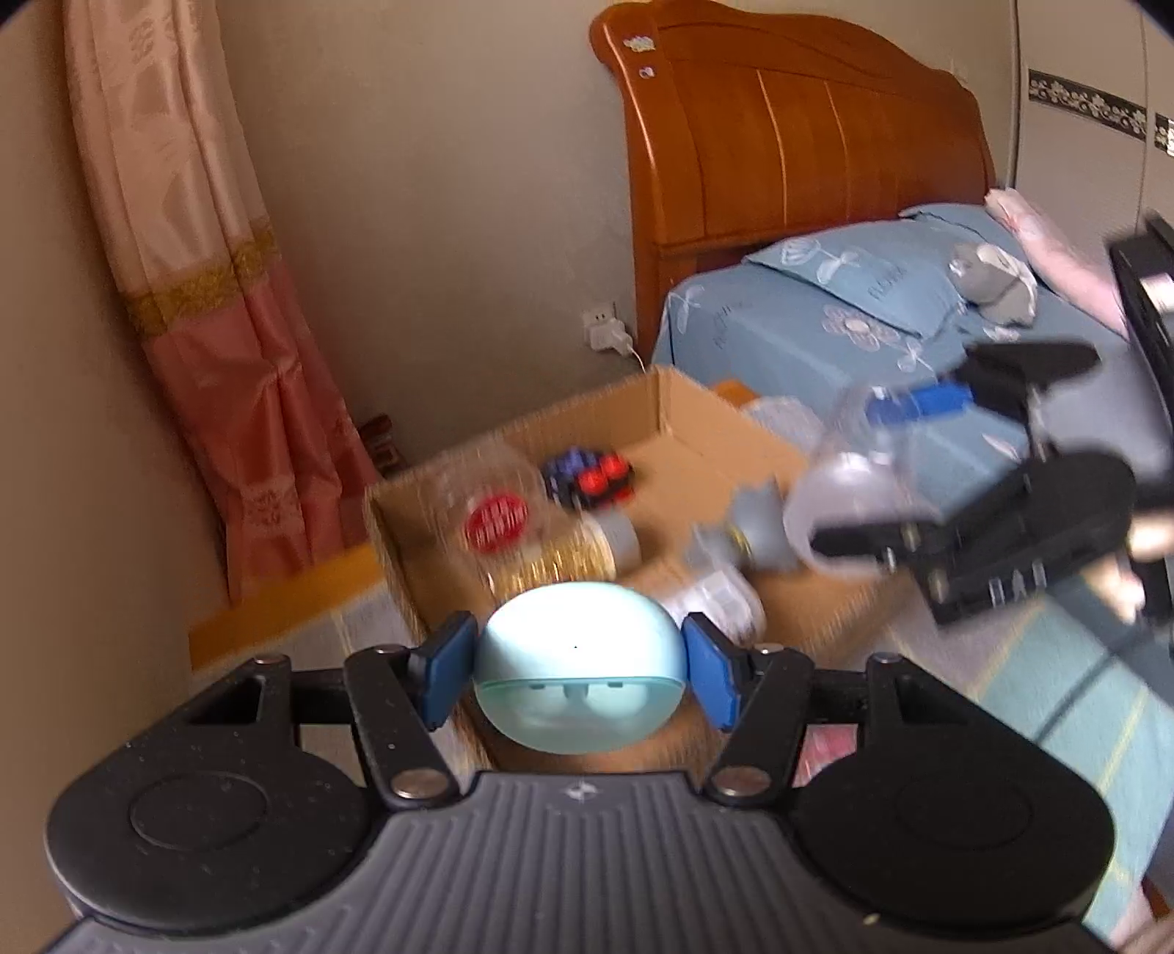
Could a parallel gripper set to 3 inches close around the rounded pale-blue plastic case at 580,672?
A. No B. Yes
B.
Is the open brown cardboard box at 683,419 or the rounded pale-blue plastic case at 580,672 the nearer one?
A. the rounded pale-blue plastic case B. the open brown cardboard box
A.
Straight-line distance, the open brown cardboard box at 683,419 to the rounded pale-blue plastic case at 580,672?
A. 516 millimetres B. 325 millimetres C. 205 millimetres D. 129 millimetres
B.
